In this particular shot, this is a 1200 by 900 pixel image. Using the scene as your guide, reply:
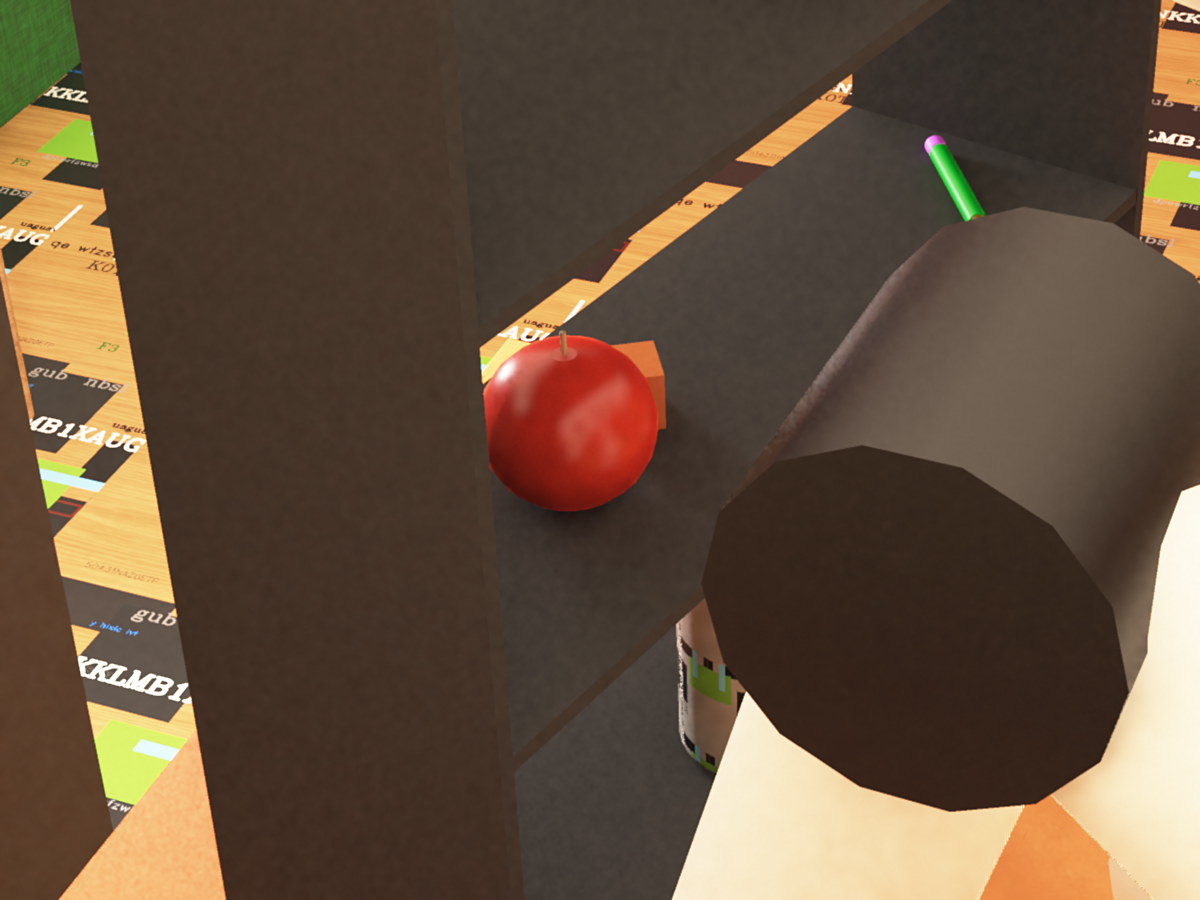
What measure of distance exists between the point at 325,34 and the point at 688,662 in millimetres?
443

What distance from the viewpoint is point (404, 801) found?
38.12 inches

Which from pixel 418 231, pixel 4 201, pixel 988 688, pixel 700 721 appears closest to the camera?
pixel 988 688

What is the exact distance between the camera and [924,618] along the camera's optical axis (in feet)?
1.792

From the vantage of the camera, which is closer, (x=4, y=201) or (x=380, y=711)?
(x=380, y=711)

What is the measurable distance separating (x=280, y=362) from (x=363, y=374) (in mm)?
39

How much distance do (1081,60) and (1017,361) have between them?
696 mm

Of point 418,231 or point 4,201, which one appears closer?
point 418,231

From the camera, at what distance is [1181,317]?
1.909ft

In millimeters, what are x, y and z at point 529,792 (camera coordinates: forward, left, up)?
(1174, 32, -154)

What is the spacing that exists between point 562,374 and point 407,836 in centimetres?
18.5

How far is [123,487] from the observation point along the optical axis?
2.951 metres

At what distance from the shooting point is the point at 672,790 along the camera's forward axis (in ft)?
3.842

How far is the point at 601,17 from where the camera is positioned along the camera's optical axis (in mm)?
997

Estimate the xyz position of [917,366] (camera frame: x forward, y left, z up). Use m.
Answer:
(0.550, -0.067, 0.018)

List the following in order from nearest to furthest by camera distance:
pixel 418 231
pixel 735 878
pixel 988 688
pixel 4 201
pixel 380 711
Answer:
1. pixel 988 688
2. pixel 735 878
3. pixel 418 231
4. pixel 380 711
5. pixel 4 201

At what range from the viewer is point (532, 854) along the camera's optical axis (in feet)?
3.746

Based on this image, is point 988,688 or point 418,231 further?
point 418,231

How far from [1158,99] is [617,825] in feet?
8.653

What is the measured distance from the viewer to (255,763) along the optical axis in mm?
1020

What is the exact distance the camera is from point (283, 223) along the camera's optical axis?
0.842m

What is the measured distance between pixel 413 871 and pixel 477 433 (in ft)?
0.735

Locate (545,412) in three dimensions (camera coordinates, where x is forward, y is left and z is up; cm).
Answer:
(100.2, 2.1, 1.4)
